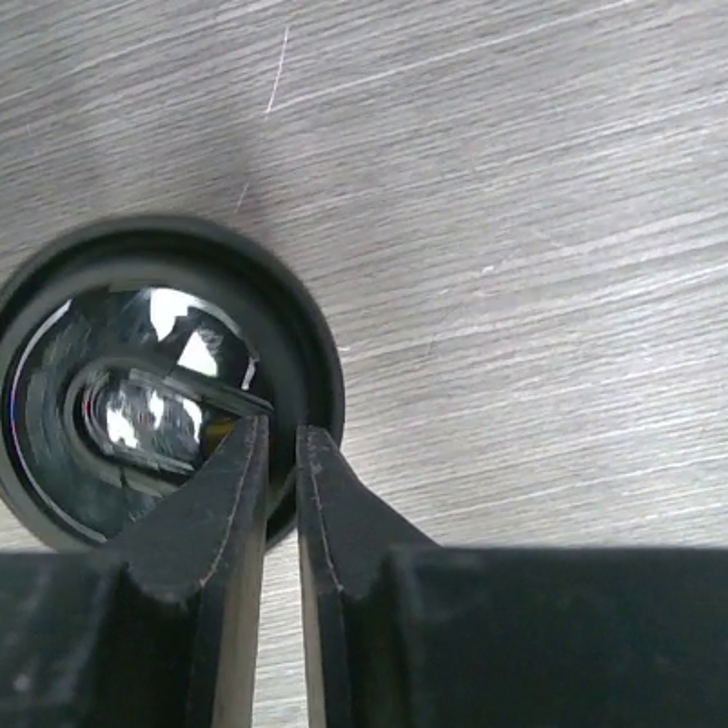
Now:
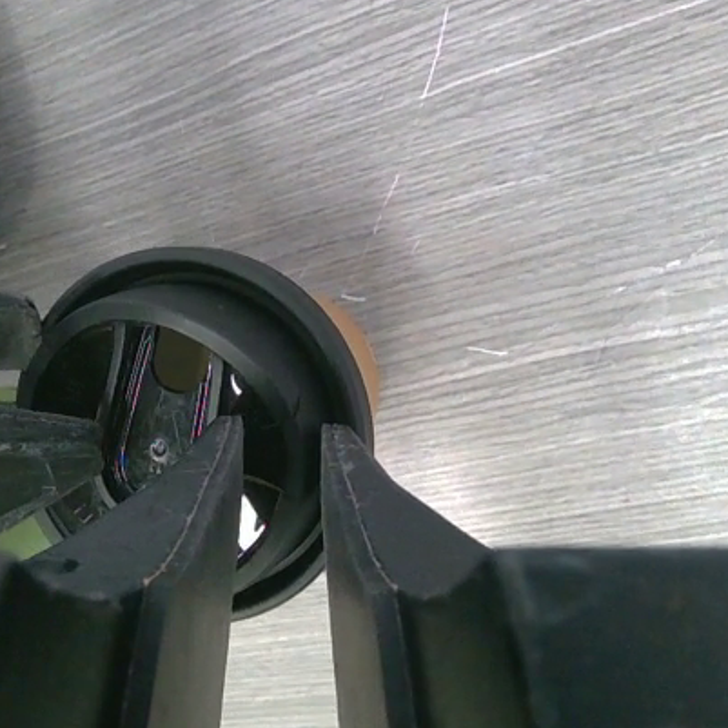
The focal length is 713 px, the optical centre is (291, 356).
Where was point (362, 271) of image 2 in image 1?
hidden
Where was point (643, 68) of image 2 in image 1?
[461, 94]
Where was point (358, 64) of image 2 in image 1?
[205, 76]
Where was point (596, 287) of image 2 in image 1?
[424, 289]
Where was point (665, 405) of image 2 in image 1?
[483, 390]
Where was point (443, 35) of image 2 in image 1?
[285, 53]
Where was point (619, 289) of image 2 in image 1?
[444, 291]
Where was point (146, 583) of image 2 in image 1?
on the gripper
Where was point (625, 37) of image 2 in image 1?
[445, 65]
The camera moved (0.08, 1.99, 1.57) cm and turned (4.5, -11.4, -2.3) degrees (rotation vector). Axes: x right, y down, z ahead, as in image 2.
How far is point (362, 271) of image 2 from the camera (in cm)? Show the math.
Same point in image 1: hidden, so can't triangulate
Depth ≈ 23.9 cm
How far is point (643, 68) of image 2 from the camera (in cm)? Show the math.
Same point in image 1: (461, 94)
Lens distortion: small
With the camera's turn undone = (461, 94) rotated by (-4.5, 11.4, 2.3) degrees = (624, 150)
Shift in y = 150 - 68 = 82 px
Pixels from centre = 150 - 356 = -206 px
Depth = (focal length × move down - pixels from centre × move ahead) / shift = (713 × 1.99 - (-206) × 1.57) / 82 = (1418.87 - (-323.42)) / 82 = 1742.29 / 82 = 21.2 cm
